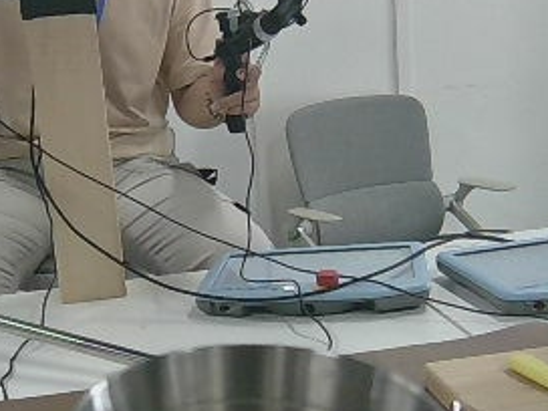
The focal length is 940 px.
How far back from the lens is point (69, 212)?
Approximately 1.27 m
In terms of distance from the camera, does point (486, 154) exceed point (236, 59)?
Yes
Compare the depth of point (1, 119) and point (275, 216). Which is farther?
Point (275, 216)
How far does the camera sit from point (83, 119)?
Approximately 1.26 m
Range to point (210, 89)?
Approximately 1.61 m
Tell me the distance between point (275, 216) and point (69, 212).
Approximately 1.50 m
